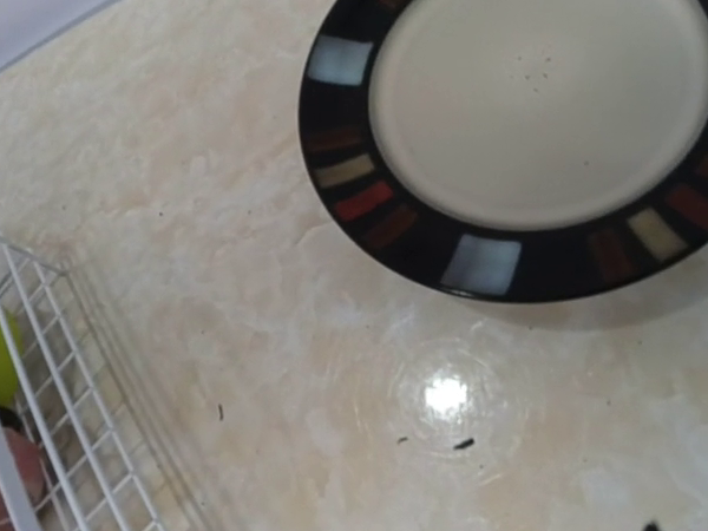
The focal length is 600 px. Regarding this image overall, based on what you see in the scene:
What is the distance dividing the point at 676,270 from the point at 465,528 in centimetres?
13.9

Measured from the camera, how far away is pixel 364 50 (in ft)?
0.965

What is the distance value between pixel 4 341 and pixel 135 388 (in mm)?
90

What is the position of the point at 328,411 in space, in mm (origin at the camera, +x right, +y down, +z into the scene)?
(-12, 69, 282)

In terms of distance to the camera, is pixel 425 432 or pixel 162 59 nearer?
pixel 425 432

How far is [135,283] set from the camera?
0.364 metres

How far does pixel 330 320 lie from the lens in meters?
0.295

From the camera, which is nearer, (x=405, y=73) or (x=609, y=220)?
(x=609, y=220)

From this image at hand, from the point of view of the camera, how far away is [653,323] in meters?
0.229

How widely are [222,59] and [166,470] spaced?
263mm

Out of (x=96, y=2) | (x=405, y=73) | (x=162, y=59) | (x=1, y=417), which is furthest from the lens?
(x=96, y=2)

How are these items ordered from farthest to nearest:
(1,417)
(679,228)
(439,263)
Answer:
(1,417)
(439,263)
(679,228)

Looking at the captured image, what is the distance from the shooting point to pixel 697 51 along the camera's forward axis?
22.5 cm

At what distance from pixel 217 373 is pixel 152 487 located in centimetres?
7.6

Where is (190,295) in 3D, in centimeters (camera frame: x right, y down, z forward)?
(-9.4, 1.7, 34.0)

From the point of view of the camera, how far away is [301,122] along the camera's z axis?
0.284 m

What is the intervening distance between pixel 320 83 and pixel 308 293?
0.106 metres

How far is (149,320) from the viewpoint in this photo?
0.350 meters

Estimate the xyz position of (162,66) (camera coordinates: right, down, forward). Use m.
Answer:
(-0.140, -0.146, 0.418)

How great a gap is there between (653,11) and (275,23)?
23.4 cm

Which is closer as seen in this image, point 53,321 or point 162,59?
point 53,321

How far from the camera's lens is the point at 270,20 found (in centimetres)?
38.0

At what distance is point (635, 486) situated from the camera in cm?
21.5
